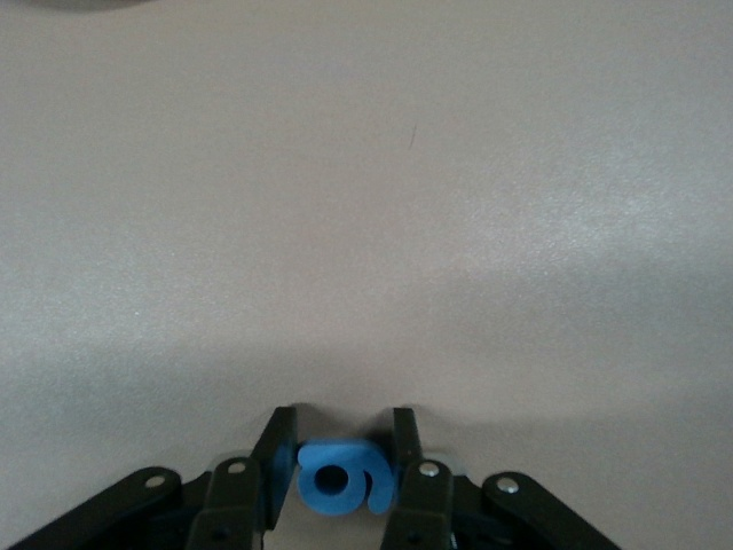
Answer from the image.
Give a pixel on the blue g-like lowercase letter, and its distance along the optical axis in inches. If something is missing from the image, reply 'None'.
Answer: (357, 460), 5.6 inches
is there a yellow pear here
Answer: No
